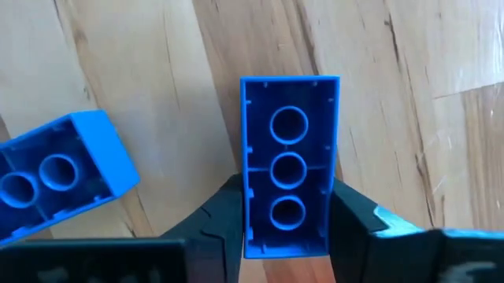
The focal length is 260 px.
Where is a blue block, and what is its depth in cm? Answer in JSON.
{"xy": [289, 103], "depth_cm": 8.5}
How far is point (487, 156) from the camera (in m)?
0.113
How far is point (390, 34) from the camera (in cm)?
10.2
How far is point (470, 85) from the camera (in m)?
0.107
